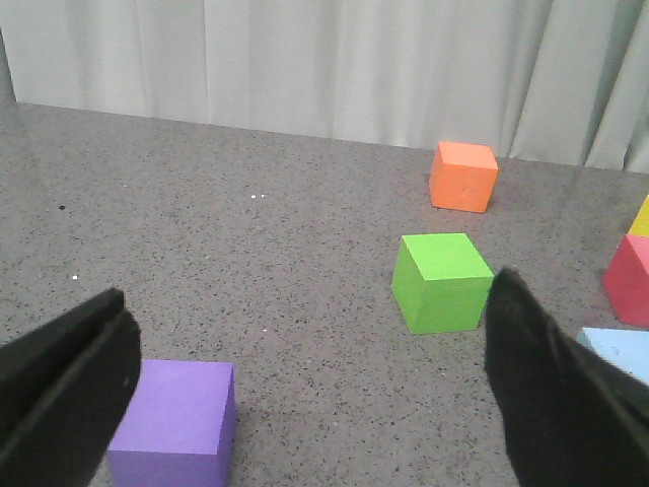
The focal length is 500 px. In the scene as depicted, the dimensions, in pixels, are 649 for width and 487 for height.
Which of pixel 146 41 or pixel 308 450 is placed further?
pixel 146 41

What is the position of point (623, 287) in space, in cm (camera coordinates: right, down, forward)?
(27.5, 6.1, 46.3)

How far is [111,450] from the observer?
26.1 cm

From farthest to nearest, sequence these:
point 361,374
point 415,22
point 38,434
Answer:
1. point 415,22
2. point 361,374
3. point 38,434

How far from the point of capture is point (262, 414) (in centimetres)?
35.1

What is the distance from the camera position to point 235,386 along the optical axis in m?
0.37

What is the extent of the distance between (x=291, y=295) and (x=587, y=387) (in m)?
0.39

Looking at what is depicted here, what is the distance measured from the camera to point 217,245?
502 millimetres

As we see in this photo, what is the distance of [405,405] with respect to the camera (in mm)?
367

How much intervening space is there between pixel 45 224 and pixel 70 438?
49.5 centimetres

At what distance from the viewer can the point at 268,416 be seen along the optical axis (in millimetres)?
350

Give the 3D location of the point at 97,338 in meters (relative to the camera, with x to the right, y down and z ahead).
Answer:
(-0.038, 0.019, 0.083)

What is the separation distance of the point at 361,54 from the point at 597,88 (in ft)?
1.03

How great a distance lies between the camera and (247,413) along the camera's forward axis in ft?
1.15

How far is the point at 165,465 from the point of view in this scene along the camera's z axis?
267 millimetres

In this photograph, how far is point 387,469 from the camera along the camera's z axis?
326 millimetres

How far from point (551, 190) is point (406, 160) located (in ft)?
0.63

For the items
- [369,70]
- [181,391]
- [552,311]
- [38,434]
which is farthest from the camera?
[369,70]

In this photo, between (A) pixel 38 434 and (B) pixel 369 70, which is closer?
(A) pixel 38 434

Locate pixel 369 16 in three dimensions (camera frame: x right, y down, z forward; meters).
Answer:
(0.057, -0.261, 0.640)

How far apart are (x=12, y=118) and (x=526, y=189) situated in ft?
2.31

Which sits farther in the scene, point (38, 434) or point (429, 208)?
point (429, 208)

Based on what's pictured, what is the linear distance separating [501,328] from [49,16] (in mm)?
758
